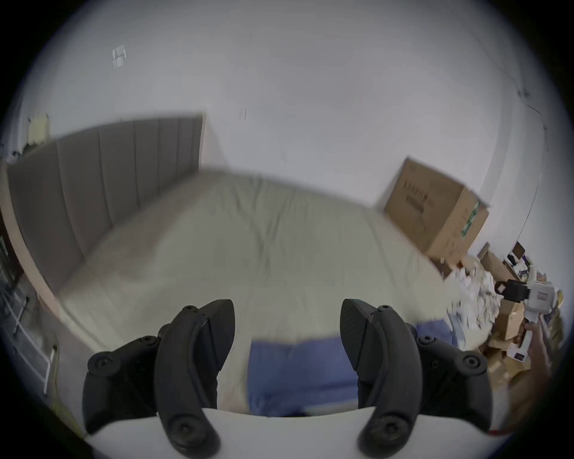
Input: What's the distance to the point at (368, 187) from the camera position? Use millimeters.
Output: Close to 1219 mm.
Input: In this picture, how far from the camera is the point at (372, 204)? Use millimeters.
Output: Looks like 1302 mm.
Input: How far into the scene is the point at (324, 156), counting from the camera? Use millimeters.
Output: 1096 mm from the camera.
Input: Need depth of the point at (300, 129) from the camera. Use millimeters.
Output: It's roughly 992 mm from the lens.
